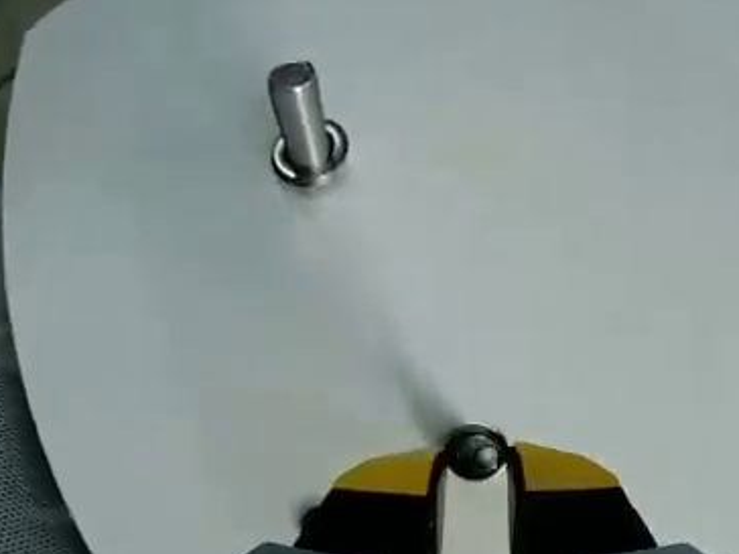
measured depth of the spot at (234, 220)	20 centimeters.
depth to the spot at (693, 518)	14 centimeters.
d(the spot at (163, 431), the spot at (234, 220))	10 centimeters.
